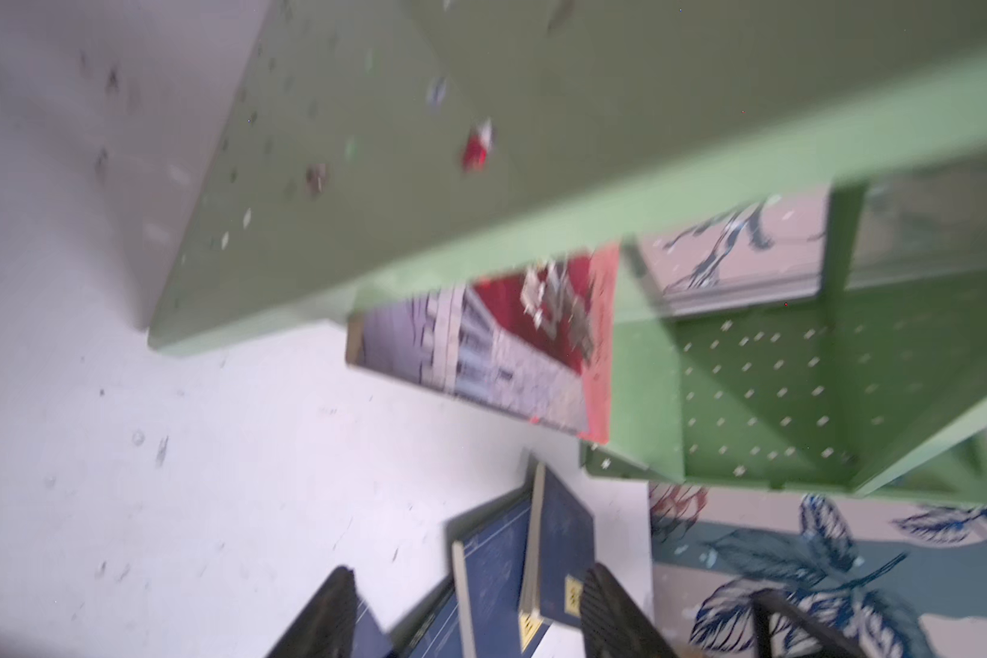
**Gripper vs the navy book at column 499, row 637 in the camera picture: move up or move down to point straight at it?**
down

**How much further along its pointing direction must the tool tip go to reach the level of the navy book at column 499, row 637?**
13.6 centimeters

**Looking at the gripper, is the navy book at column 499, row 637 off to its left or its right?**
right

